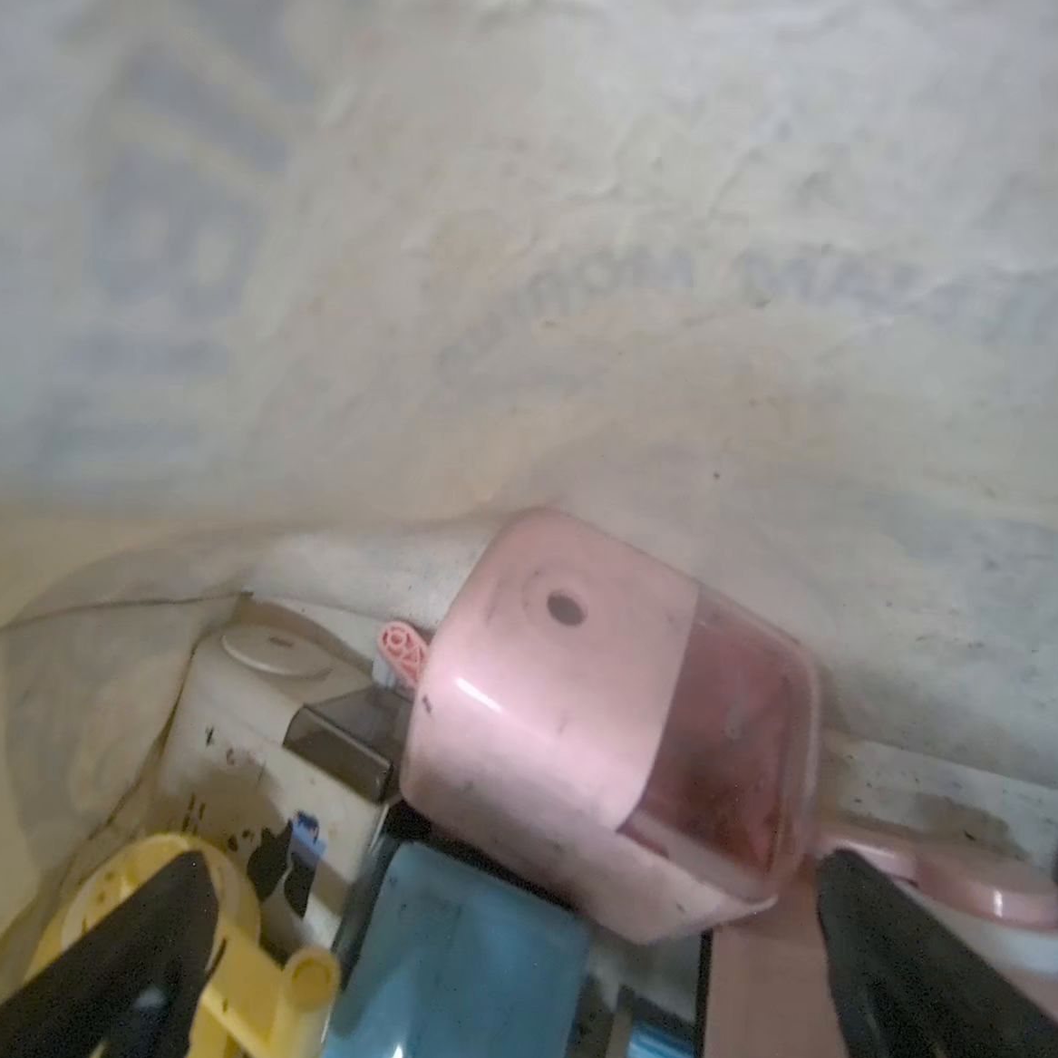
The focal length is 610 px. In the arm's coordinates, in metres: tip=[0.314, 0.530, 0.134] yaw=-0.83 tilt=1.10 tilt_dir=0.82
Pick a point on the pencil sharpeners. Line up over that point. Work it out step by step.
Pencil sharpeners: pixel (606, 742)
Going straight down, the gripper lands at: (552, 925)
Error right in the picture ~ 0.015 m
Error up in the picture ~ 0.023 m
Picture right, in the arm's axes = (cos(yaw), sin(yaw)) = (cos(-0.83), sin(-0.83)) = (0.675, -0.738)
Picture up, in the arm's axes = (-sin(yaw), cos(yaw)) = (0.738, 0.675)
Move = error right * picture right + error up * picture up = 0.015 * (0.675, -0.738) + 0.023 * (0.738, 0.675) = (0.027, 0.004) m
New position = tip + move = (0.314, 0.530) + (0.027, 0.004) = (0.341, 0.534) m
Length of the move = sqrt(0.027**2 + 0.004**2) = 0.027 m
Lined up already (within 0.02 m)? 0.027 >= 0.02, so no
